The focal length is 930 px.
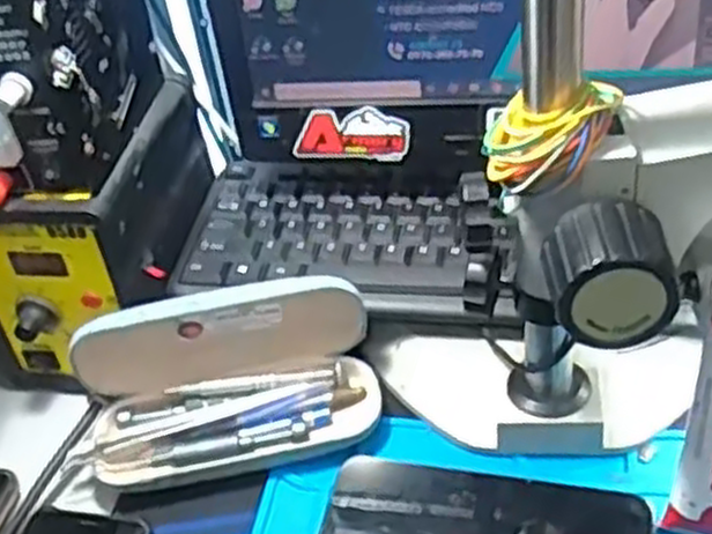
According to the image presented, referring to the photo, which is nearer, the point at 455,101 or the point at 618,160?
the point at 618,160

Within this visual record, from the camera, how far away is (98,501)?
514 mm

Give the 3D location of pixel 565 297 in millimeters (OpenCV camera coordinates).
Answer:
(83, 12, 361)

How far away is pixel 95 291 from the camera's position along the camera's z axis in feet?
1.731

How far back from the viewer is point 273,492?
497mm

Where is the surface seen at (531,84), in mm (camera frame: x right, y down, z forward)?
(73, -75, 381)

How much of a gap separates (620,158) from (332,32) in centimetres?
21.1

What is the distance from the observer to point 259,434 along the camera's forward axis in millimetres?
513

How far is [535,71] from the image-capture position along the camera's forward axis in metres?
0.375

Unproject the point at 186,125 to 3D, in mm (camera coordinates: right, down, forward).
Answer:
(-107, -89, 591)

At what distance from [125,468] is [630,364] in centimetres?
28.1

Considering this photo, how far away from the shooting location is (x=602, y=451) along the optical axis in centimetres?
48.4

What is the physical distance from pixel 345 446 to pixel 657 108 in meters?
0.244

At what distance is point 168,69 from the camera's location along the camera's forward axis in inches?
23.20

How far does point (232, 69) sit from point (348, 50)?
0.240ft

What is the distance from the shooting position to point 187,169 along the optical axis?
60.5 cm

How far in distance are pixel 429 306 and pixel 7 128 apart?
241 millimetres

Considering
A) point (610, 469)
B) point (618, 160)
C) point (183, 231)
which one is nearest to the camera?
point (618, 160)

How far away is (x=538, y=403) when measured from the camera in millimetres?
493

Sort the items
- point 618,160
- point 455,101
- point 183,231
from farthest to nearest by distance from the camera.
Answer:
point 183,231
point 455,101
point 618,160

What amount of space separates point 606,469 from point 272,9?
310 mm

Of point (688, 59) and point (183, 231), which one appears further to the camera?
point (183, 231)

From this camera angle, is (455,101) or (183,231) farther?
(183,231)
